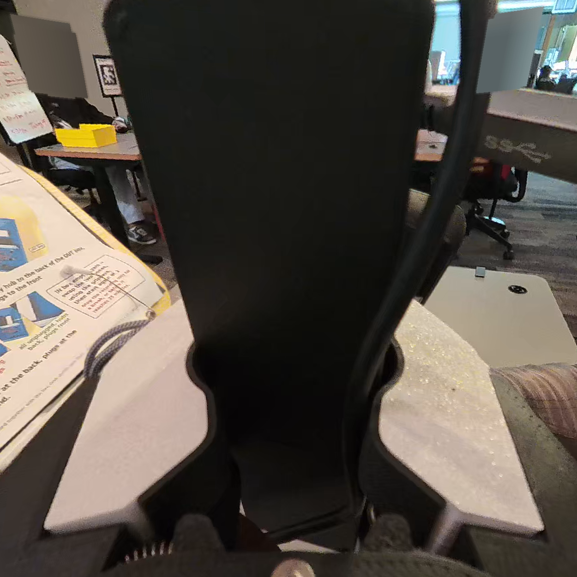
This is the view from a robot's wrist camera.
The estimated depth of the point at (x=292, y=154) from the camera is 65 mm.
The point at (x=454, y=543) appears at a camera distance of 57 mm.
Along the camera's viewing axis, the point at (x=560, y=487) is 60 mm out.
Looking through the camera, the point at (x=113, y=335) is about 340 mm away.
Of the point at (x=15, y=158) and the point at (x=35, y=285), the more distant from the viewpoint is the point at (x=15, y=158).
